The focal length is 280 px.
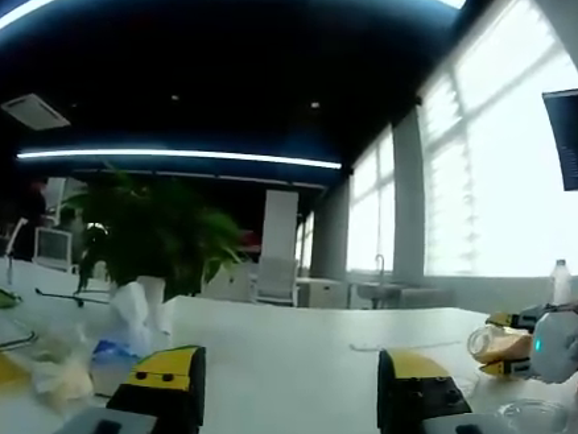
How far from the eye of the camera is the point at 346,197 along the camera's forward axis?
4842mm

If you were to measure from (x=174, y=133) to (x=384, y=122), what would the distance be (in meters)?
2.907

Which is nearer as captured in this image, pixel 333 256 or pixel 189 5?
pixel 189 5

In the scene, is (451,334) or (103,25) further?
(103,25)

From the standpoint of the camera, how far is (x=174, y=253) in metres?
0.435

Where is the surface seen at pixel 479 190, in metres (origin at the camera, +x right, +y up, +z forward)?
(1.311, 0.196, 1.591)

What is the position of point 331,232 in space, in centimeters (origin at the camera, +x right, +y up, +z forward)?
(82.6, -30.0, 533.3)

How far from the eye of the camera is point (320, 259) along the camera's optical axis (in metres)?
5.951

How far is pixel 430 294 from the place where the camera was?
6.154 feet

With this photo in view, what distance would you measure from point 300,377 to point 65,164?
5826 millimetres

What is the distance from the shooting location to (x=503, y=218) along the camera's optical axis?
134.2 centimetres

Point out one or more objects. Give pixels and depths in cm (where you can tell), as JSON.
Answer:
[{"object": "tilted bottle", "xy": [496, 346], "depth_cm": 29.5}, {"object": "potted plant", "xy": [149, 239], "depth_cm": 39.6}, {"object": "Petri dish", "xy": [536, 420]}]

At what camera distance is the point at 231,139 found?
3926mm

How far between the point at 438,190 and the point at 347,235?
2.559 m

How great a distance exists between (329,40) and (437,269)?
2135mm

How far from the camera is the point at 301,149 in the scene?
13.667 feet

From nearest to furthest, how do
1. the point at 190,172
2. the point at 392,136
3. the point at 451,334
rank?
the point at 451,334, the point at 392,136, the point at 190,172

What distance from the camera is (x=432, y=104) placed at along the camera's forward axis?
87.71 inches
